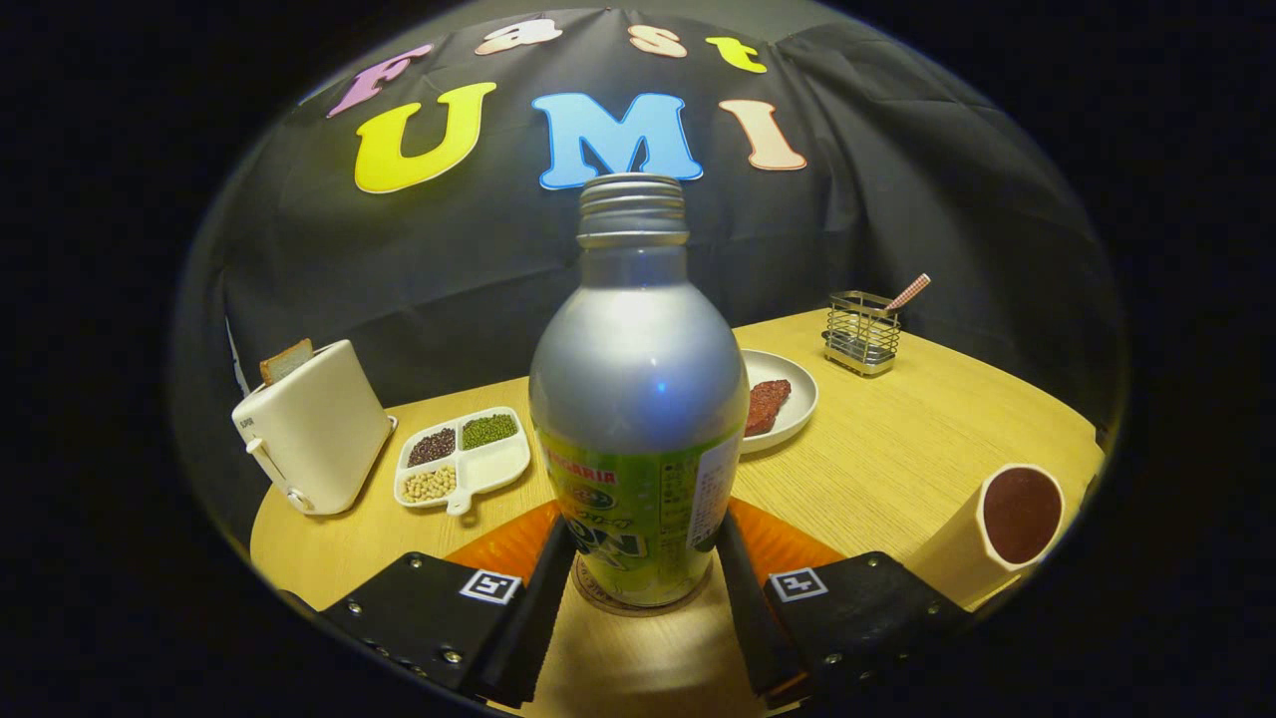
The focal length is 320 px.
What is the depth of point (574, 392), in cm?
7.4
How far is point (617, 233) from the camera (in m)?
0.074
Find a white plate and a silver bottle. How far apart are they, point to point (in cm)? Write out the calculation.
White plate: pixel (769, 367), depth ≈ 36.0 cm
Silver bottle: pixel (640, 380), depth ≈ 7.2 cm
Offset across the image ≈ 14.5 cm
Depth offset = 36.0 − 7.2 = 28.8 cm
Distance = √(offset across the image² + depth offset²) = √(14.5² + 28.8²) = 32.2 cm
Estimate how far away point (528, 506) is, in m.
0.215
